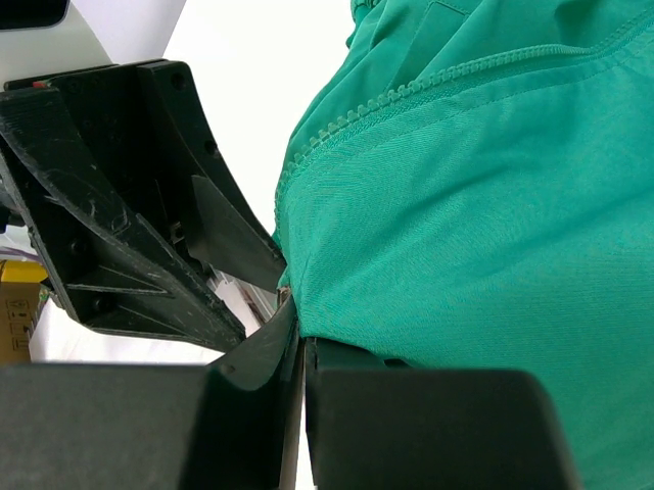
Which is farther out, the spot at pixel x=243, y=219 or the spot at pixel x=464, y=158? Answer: the spot at pixel x=243, y=219
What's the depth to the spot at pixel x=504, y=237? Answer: 3.9 inches
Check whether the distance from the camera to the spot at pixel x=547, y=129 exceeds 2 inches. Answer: yep
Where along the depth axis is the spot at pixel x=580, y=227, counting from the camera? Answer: 4.0 inches
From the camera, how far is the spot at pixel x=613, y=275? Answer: 3.8 inches
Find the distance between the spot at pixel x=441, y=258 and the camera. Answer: 3.9 inches
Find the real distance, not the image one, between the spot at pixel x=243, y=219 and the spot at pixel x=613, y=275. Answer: 5.4 inches
